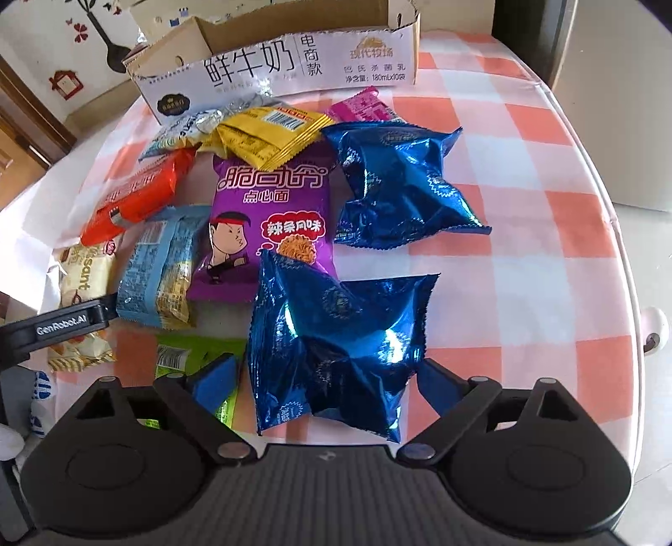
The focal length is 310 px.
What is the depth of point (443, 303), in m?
0.173
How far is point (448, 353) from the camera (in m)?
0.163
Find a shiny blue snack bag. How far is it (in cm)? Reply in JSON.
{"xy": [332, 349], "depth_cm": 11.8}
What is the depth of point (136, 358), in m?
0.198
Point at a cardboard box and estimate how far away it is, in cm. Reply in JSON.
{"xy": [290, 48], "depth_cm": 21.0}
